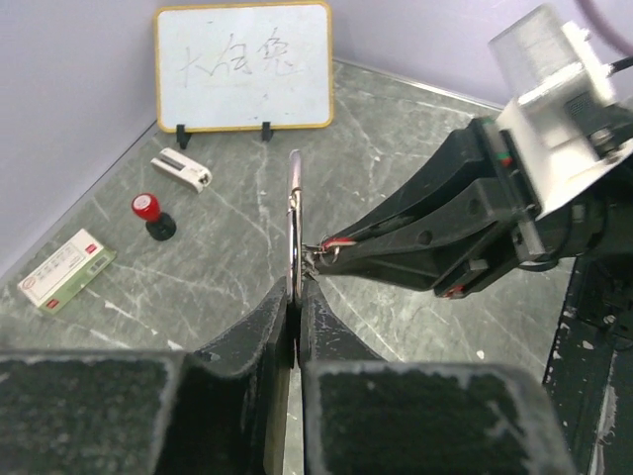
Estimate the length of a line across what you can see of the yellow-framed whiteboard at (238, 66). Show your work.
Real size ≈ 29.8 cm
Edges: (155, 69), (331, 63)
Size in the image = √((331 - 155)² + (69 - 63)²) = 176 px
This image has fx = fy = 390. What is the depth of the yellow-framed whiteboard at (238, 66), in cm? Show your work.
Depth = focal length × real size / size in the image = 390 × 29.8 / 176 = 66.0 cm
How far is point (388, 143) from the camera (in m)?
0.652
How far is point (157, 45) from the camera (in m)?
0.650
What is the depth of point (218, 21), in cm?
64.8
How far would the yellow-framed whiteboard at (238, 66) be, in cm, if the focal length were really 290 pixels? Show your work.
Depth = focal length × real size / size in the image = 290 × 29.8 / 176 = 49.1 cm
